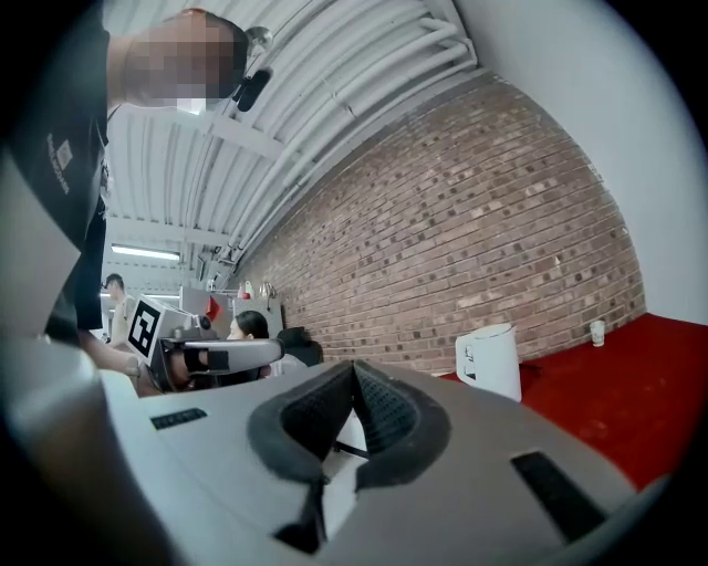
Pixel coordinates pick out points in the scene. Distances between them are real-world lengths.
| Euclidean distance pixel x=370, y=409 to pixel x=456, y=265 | 89 cm |
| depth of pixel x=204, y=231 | 215 cm |
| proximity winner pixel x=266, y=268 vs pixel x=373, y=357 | pixel x=373, y=357 |
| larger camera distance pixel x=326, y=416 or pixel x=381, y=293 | pixel x=381, y=293 |
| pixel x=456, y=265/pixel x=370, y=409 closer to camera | pixel x=370, y=409 |
